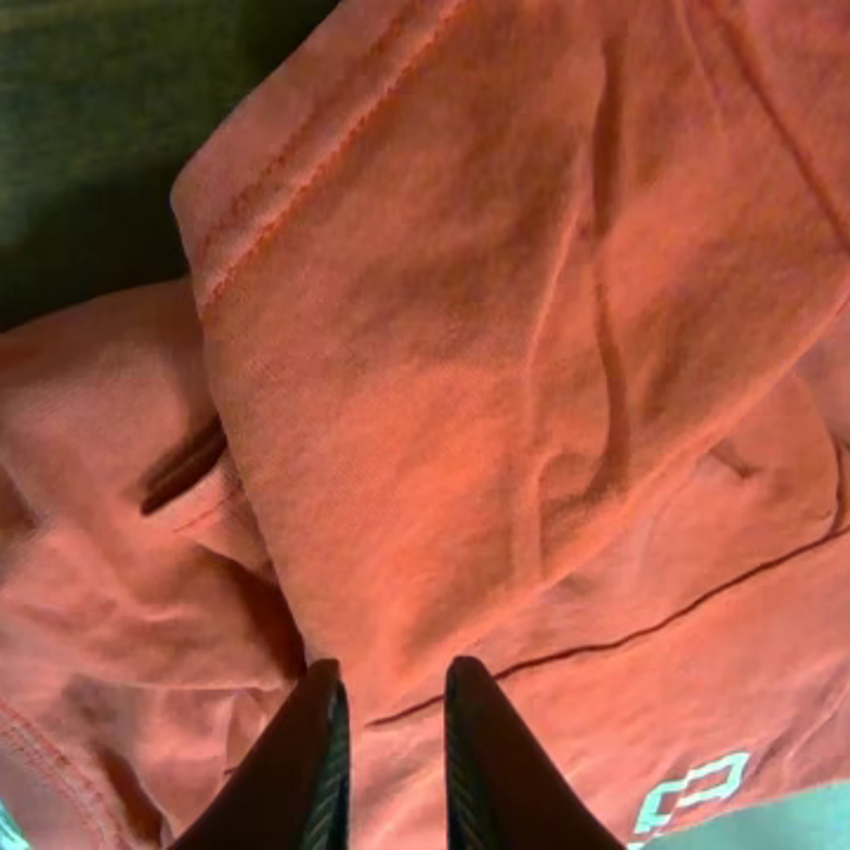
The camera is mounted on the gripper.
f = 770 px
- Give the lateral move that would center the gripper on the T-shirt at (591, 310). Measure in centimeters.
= right 3.7
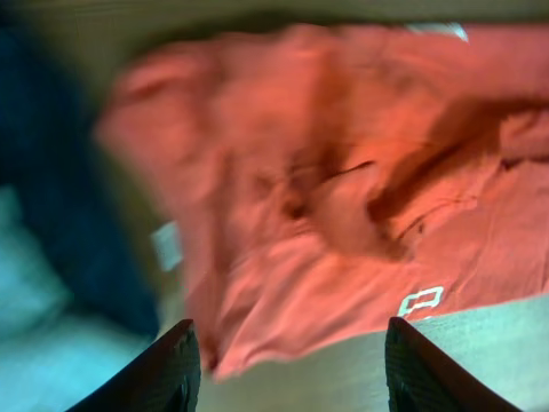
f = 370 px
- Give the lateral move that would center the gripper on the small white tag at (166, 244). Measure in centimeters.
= left 9.3
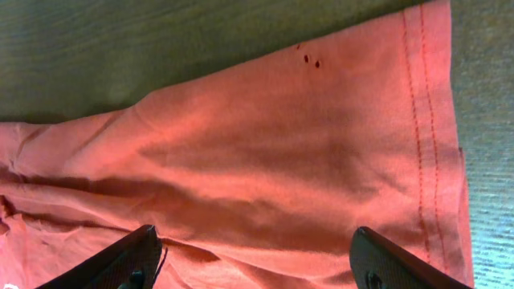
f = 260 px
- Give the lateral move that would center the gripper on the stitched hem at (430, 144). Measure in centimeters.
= right 7.7
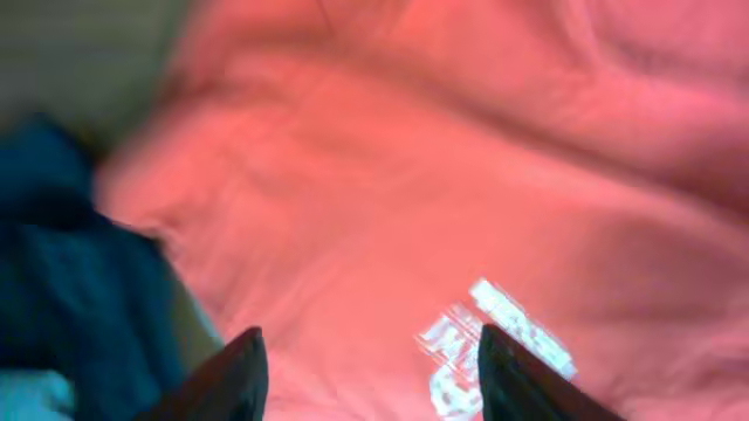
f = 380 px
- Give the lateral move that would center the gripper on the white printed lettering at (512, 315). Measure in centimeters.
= right 10.0
